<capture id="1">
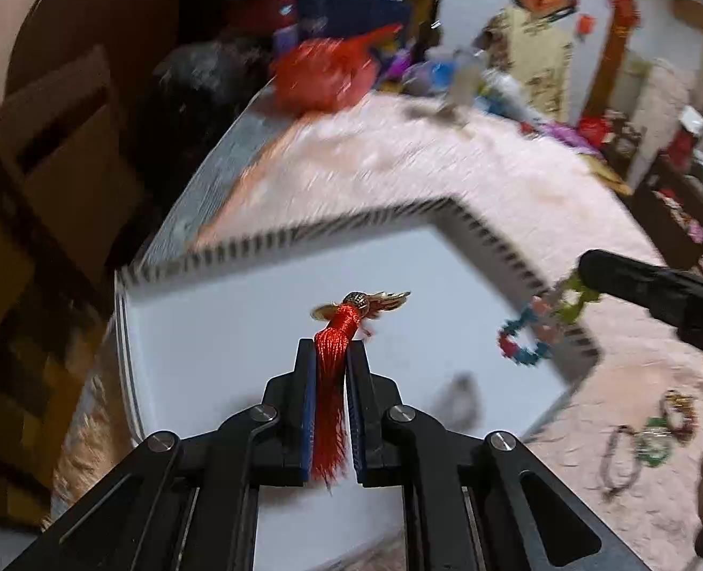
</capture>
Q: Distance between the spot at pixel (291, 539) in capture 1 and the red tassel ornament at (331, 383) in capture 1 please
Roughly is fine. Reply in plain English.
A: I get 113 mm.
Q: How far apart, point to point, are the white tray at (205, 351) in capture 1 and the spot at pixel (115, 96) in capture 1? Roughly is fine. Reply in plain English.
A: It's about 716 mm.
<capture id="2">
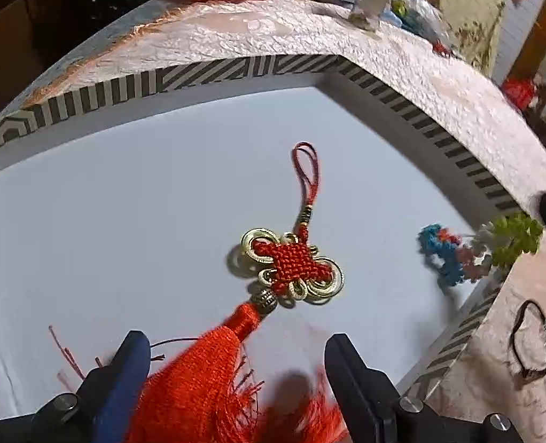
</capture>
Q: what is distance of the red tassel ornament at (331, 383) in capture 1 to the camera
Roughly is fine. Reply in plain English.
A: The camera is 111 mm from the red tassel ornament at (331, 383) in capture 1.
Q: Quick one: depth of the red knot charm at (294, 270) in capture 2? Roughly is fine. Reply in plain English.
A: It's 151 mm away.
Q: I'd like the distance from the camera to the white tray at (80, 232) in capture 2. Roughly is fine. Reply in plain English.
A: 142 mm.
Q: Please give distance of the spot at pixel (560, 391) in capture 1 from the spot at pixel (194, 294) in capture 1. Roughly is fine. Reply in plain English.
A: I get 313 mm.
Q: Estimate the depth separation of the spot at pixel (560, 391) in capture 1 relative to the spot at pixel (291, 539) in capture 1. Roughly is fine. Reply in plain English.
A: Just about 90 mm.
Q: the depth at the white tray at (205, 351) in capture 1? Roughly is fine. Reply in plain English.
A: I'd say 207 mm.
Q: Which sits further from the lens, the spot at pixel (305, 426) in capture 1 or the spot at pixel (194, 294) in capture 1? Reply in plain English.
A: I think the spot at pixel (194, 294) in capture 1.
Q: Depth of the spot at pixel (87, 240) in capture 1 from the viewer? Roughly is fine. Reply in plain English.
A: The camera is 472 mm from the spot at pixel (87, 240) in capture 1.
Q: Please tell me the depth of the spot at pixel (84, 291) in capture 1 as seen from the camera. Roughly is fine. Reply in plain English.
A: About 478 mm.
